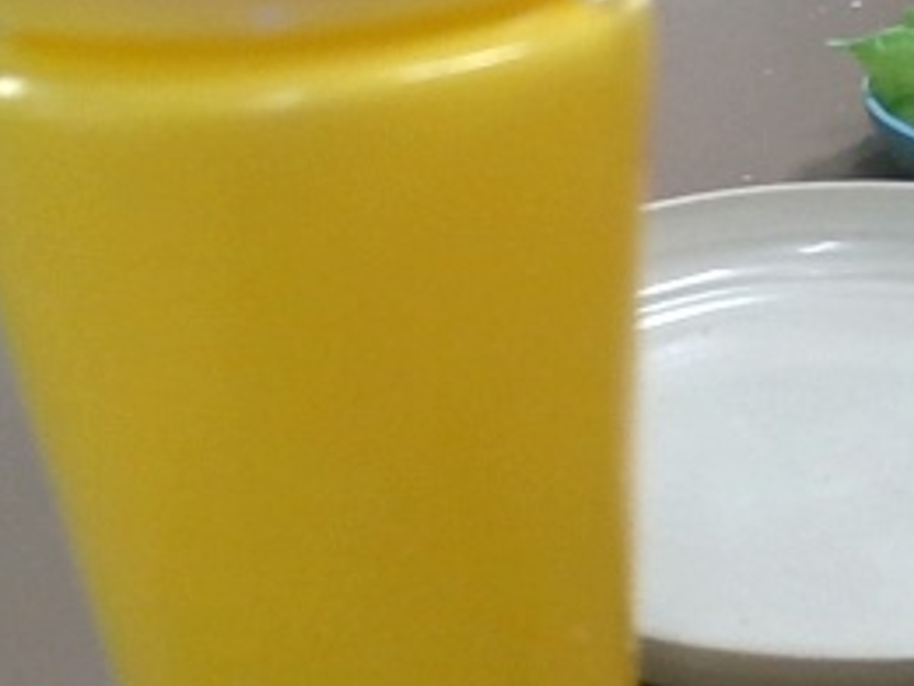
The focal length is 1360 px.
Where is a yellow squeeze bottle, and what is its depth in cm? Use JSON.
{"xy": [285, 89], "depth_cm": 7.5}
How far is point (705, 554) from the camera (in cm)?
25.2
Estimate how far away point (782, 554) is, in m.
0.251
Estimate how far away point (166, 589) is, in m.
0.086
